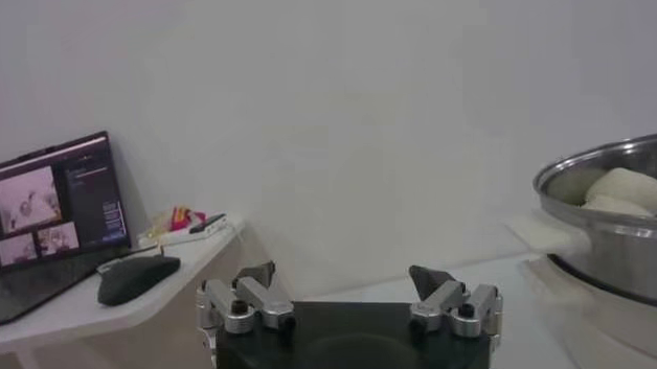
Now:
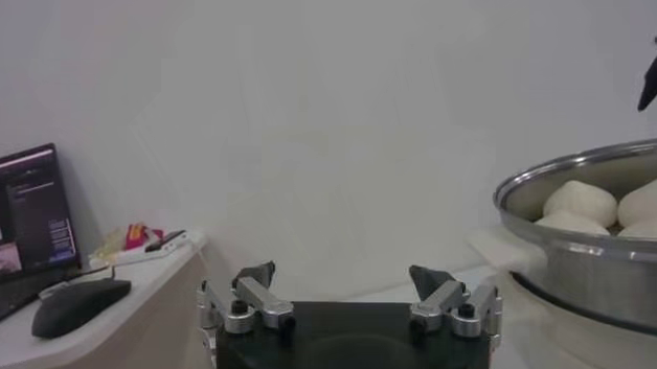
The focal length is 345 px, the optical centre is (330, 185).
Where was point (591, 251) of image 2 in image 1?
[639, 233]
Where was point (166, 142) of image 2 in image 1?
[209, 130]
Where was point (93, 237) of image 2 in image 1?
[142, 219]
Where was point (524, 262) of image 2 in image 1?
[566, 246]
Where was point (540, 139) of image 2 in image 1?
[582, 127]
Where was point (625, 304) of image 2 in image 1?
out of view
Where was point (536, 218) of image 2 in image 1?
[579, 203]
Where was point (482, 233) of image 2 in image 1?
[523, 218]
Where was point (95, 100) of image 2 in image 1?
[144, 90]
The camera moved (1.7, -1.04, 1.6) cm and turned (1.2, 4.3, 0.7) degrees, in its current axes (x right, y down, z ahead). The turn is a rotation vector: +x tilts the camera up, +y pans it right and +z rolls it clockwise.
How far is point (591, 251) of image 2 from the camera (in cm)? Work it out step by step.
In image 1: (639, 233)
Lens distortion: small
Corrected for the turn = (639, 233) rotated by (-1.2, -4.3, -0.7) degrees = (597, 234)
Parallax in y = 234 - 251 = -17 px
Pixels from centre = 234 - 185 = 49 px
Depth = (focal length * move down - pixels from centre * move ahead) / parallax = (345 * (-1.04) - 49 * 1.6) / (-17) = (-358.8 - 78.4) / (-17) = -437.2 / (-17) = 25.7 cm
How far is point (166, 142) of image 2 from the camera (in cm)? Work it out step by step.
In image 1: (209, 130)
Lens distortion: small
Corrected for the turn = (209, 130) rotated by (-1.2, -4.3, -0.7) degrees = (179, 138)
Parallax in x = 179 - 166 = 13 px
Pixels from centre = 179 - 330 = -151 px
Depth = (focal length * move right - pixels from centre * move ahead) / parallax = (345 * 1.7 - (-151) * 1.6) / 13 = (586.5 - (-241.6)) / 13 = 828.1 / 13 = 63.7 cm
